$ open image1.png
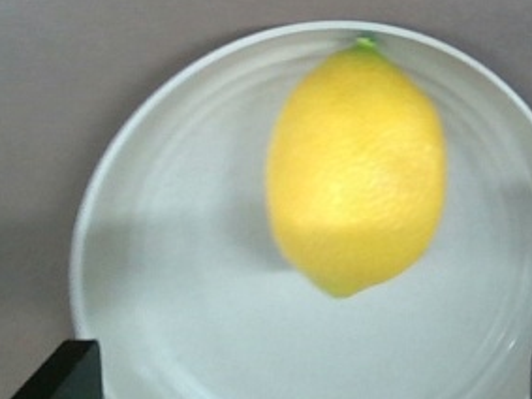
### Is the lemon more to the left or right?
right

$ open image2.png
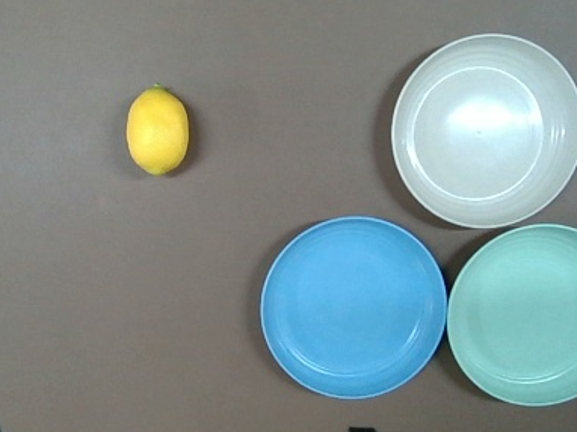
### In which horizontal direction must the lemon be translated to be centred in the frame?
right

